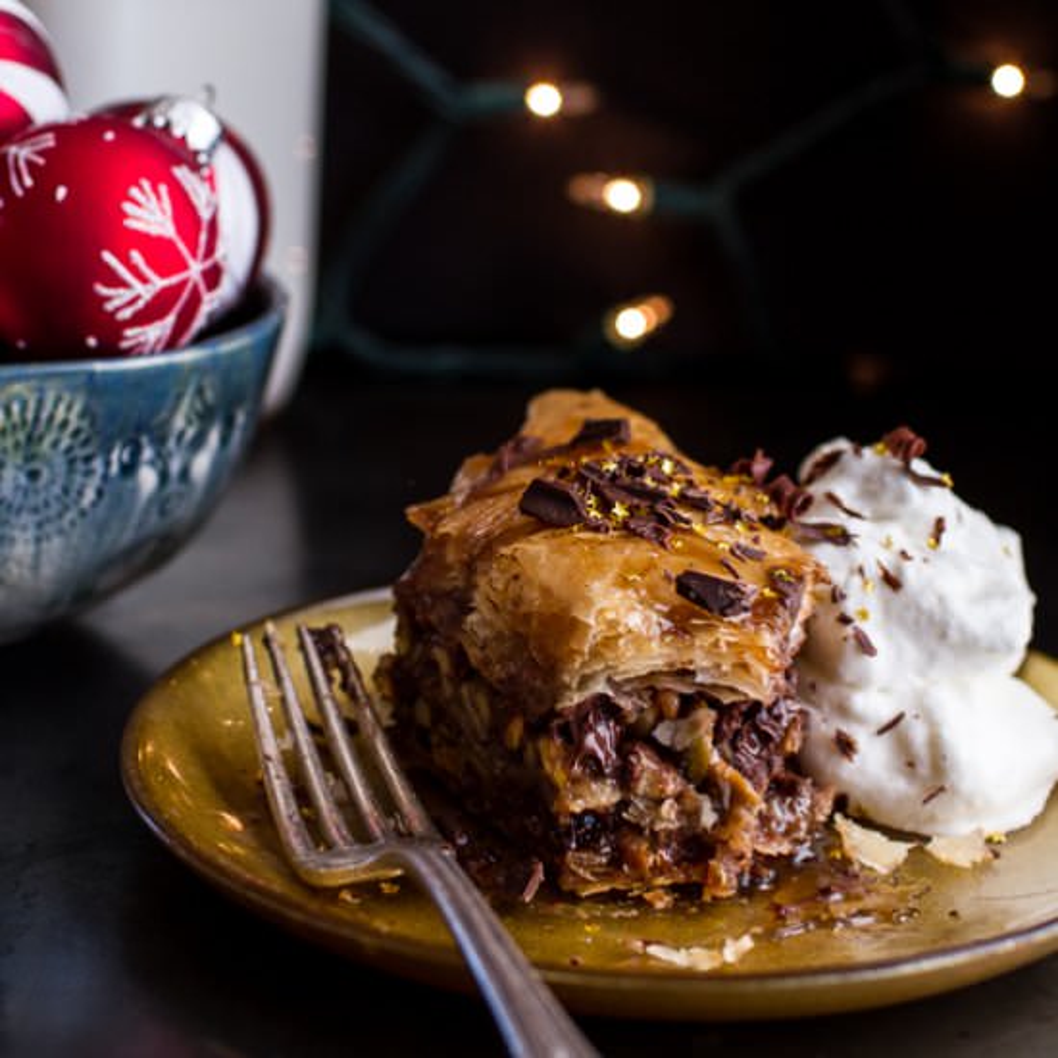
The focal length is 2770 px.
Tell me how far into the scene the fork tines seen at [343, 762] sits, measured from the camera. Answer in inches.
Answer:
I'd estimate 18.6 in.
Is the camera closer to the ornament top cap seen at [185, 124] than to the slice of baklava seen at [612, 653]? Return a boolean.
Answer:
False
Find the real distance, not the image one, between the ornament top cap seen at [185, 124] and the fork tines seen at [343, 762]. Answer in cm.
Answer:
My estimate is 15.8 cm.
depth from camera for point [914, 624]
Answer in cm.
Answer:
Estimated at 49.0 cm.
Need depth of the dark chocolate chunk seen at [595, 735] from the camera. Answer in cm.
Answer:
The depth is 44.8 cm.
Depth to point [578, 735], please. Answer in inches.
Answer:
Approximately 17.7 in.
